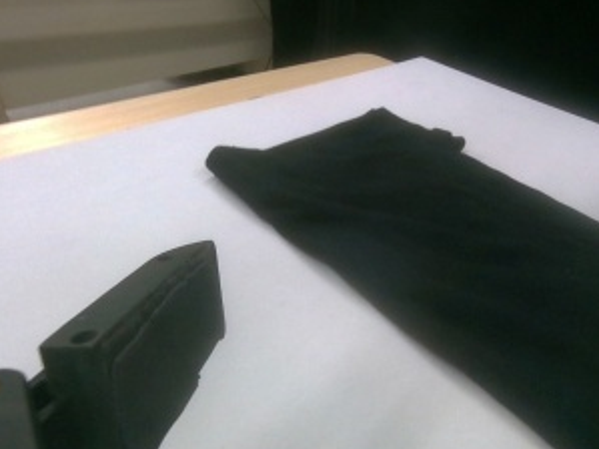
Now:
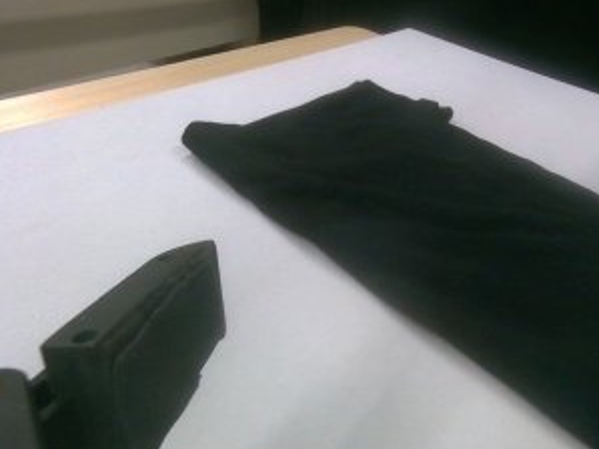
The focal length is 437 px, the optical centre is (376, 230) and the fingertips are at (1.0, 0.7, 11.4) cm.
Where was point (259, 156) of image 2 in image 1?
[279, 181]
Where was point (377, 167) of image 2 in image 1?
[392, 194]
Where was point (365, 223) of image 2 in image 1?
[381, 249]
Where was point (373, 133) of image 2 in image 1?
[388, 161]
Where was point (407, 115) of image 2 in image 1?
[421, 143]
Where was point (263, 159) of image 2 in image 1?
[283, 184]
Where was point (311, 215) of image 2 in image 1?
[330, 241]
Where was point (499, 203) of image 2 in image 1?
[510, 232]
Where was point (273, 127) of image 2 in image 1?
[292, 152]
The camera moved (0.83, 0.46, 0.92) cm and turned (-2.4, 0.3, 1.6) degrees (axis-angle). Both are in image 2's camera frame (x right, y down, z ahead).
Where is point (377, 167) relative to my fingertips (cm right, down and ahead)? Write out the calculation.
Same point in image 1: (392, 194)
Lens distortion: small, but there's too little parallax to triangulate reliably
Depth by eye ≈ 29.7 cm
Right of the camera = (x - centre x) · depth / focal length = (377 - 376) · 29.7 / 437 = 0.1 cm
Down from the camera = (y - centre y) · depth / focal length = (167 - 230) · 29.7 / 437 = -4.3 cm
From the fingertips = (right, down, depth) - fingertips = (0.1, -4.3, 29.7) - (1.0, 0.7, 11.4) = (-0.9, -5.0, 18.3) cm
Between the fingers? no
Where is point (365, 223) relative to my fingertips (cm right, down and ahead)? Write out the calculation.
Same point in image 1: (381, 249)
Lens distortion: small
Corrected for the turn = (381, 249) rotated by (2.4, -0.3, -1.6) degrees = (379, 231)
Parallax in x = 379 - 365 = 14 px
Pixels from centre = 379 - 376 = 3 px
Depth = (focal length · move right - pixels from centre · move ahead) / parallax = (437 · 0.83 - 3 · 0.92) / 14 = (362.71 - 2.76) / 14 = 359.95 / 14 = 25.7 cm
Right of the camera = (x - centre x) · depth / focal length = (365 - 376) · 25.7 / 437 = -0.6 cm
Down from the camera = (y - centre y) · depth / focal length = (223 - 230) · 25.7 / 437 = -0.4 cm
From the fingertips = (right, down, depth) - fingertips = (-0.6, -0.4, 25.7) - (1.0, 0.7, 11.4) = (-1.6, -1.1, 14.3) cm
Between the fingers? no
